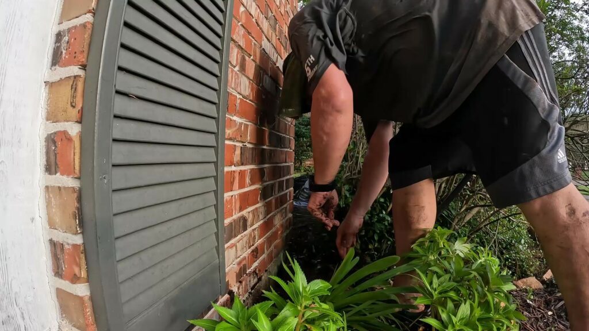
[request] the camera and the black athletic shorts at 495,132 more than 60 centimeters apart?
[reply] Yes
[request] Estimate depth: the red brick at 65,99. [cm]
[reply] Roughly 61.7 centimeters
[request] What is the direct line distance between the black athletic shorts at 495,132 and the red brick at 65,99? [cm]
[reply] Roughly 93.8 centimeters
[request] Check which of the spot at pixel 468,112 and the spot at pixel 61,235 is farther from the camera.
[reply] The spot at pixel 468,112
